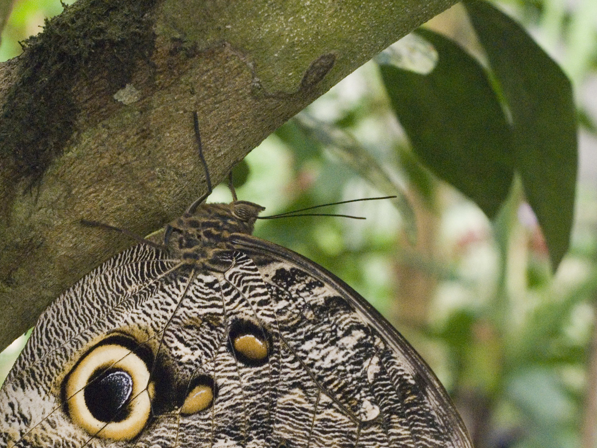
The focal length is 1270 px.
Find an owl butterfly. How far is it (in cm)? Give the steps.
Pixel: (226, 402)
Endpoints: (9, 376), (465, 429)
Apparent span = √((465 - 9)² + (429 - 376)²) = 459 px
Actual span ≈ 8.6 cm
Depth = focal length · actual span / apparent span = 1270 · 8.6 / 459 = 23.8 cm
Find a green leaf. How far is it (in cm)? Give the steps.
Pixel: (455, 124)
Endpoints: (419, 30), (500, 204)
Apparent span = √((500 - 419)² + (204 - 30)²) = 192 px
Actual span ≈ 4.1 cm
Depth = focal length · actual span / apparent span = 1270 · 4.1 / 192 = 27.1 cm
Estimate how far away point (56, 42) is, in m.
0.188
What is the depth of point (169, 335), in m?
0.240
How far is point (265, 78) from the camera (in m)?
0.184
